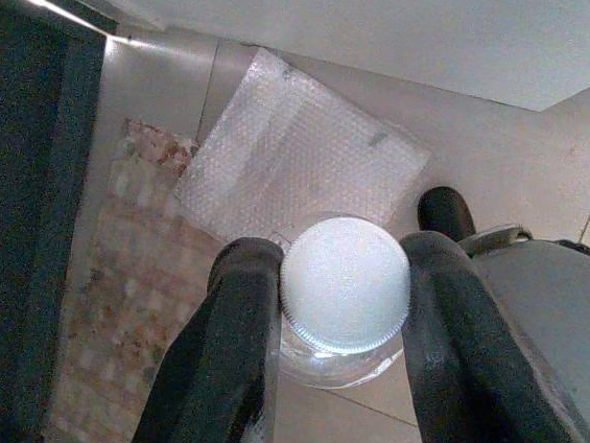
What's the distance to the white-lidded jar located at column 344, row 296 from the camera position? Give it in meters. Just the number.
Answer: 0.086
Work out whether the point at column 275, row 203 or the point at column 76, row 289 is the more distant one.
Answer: point at column 76, row 289
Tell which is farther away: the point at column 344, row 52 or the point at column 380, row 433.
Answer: point at column 380, row 433
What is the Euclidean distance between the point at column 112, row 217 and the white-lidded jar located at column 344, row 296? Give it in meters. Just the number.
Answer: 0.766
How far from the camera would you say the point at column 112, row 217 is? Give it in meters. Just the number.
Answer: 0.774
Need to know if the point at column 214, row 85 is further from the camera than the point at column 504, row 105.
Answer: Yes.
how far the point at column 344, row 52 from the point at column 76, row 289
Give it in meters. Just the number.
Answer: 0.644
